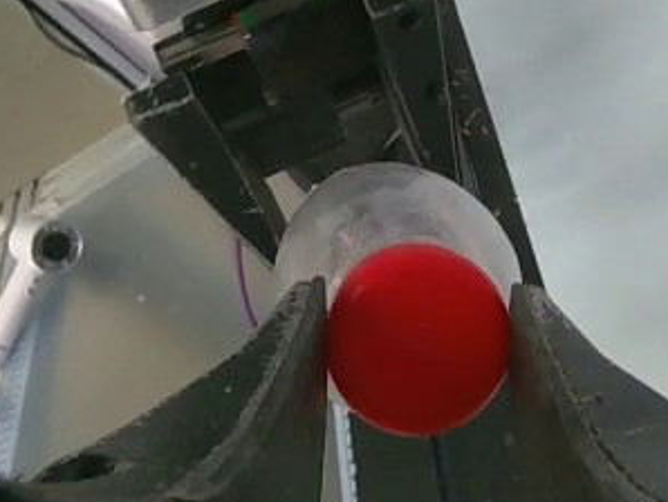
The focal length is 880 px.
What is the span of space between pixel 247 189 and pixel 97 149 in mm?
756

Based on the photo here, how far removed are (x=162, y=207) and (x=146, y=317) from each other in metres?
0.131

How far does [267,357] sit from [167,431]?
2.3 cm

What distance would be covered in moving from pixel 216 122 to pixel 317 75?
0.041m

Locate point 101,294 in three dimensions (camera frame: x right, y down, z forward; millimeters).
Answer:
(-218, 40, 865)

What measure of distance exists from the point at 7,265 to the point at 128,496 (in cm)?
98.5

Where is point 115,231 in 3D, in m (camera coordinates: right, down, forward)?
(-0.218, -0.021, 0.913)

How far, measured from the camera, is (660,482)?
0.223 ft

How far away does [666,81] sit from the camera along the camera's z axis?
22.58 inches

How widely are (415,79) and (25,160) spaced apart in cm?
83.7

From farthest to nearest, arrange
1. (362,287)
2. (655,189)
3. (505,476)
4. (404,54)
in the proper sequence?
1. (655,189)
2. (505,476)
3. (404,54)
4. (362,287)

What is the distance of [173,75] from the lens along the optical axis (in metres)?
0.276

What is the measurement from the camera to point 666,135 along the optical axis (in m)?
0.551

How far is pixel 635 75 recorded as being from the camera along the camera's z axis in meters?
0.593

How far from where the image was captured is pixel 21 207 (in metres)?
1.064

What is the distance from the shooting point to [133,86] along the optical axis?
92.8cm

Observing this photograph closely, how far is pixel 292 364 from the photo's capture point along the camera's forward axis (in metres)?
0.108

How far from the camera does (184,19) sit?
0.278 meters

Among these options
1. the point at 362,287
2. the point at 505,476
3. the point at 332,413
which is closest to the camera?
the point at 362,287

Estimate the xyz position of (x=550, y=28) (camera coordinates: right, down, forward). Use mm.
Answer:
(171, -177, 672)

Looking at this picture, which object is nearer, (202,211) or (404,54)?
(404,54)

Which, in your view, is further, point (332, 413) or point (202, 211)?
point (202, 211)
